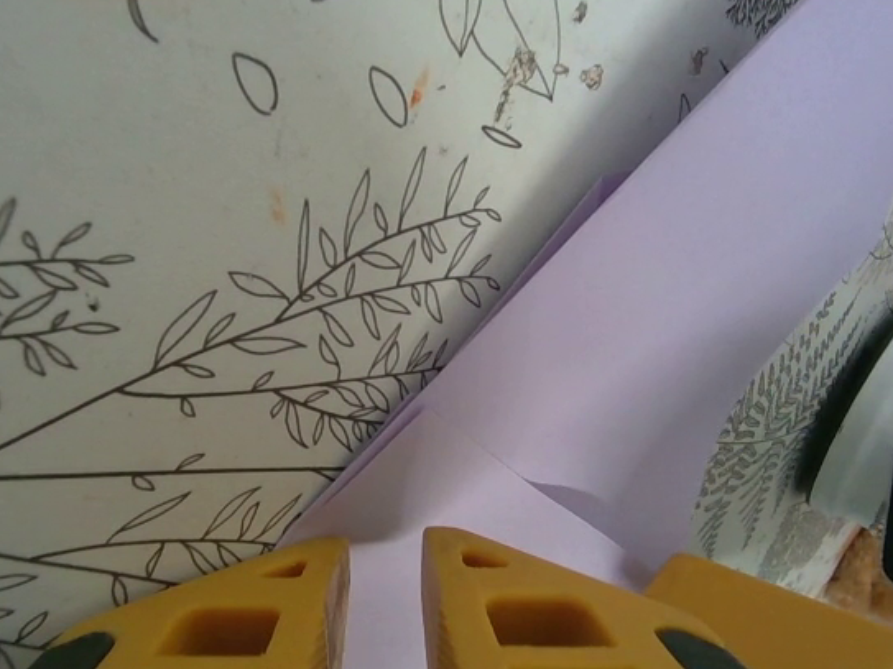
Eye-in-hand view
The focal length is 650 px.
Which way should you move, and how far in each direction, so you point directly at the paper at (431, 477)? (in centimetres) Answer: 0.7 cm to the right, 0.9 cm up
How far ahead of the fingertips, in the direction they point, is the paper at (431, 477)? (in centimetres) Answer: 0.8 cm
